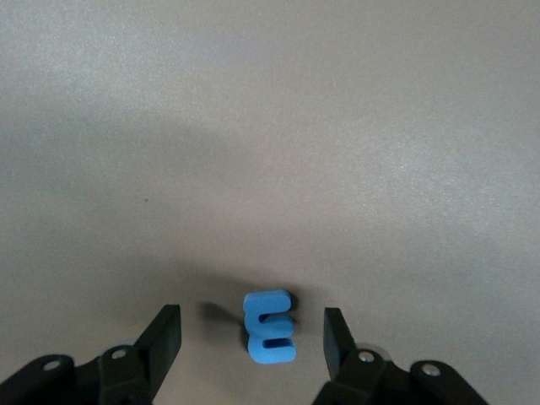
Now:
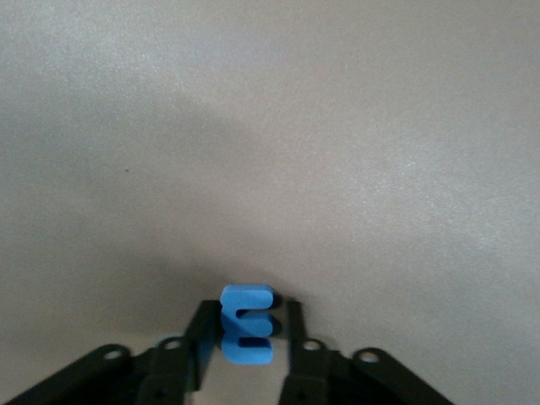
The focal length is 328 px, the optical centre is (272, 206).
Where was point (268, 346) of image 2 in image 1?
[291, 345]
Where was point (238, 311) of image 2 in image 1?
[260, 316]
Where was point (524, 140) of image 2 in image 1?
[505, 132]
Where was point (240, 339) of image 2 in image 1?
[264, 341]
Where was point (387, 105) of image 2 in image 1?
[376, 114]
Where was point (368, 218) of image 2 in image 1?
[369, 219]
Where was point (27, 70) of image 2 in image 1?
[48, 120]
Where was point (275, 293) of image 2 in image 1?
[291, 295]
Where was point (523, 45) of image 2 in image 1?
[494, 47]
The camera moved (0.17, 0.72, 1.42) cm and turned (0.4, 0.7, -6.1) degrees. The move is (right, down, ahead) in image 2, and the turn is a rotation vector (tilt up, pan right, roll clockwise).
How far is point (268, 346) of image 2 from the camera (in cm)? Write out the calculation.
Same point in image 1: (291, 345)
Lens distortion: small
Without the rotation = (291, 345) rotated by (-0.4, -0.7, 6.1) degrees = (272, 349)
Parallax in x = 272 - 268 = 4 px, too small to triangulate
Depth ≈ 15.4 cm
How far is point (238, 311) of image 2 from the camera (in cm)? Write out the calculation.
Same point in image 1: (260, 316)
Lens distortion: small
Without the rotation = (260, 316) rotated by (-0.4, -0.7, 6.1) degrees = (244, 317)
Parallax in x = 244 - 238 = 6 px, too small to triangulate
Depth ≈ 15.2 cm
